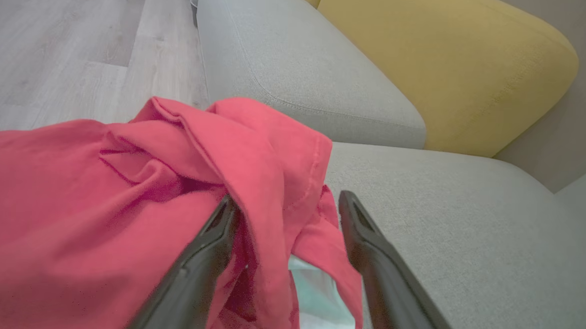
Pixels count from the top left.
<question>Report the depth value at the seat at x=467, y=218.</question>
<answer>roughly 40.7 cm</answer>
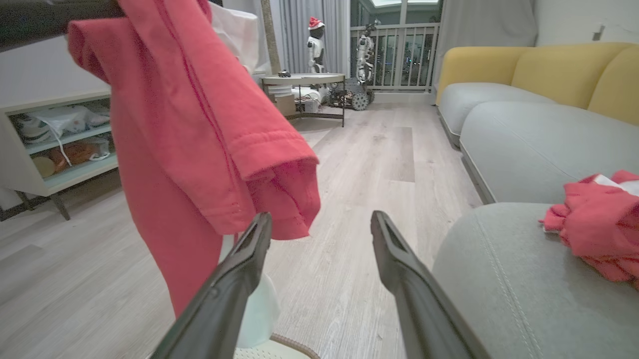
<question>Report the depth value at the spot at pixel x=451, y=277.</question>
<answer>roughly 41.8 cm</answer>
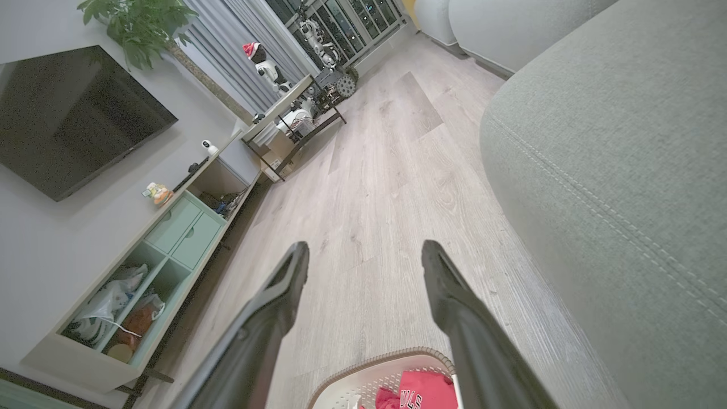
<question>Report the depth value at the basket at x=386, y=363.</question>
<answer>roughly 48.9 cm</answer>
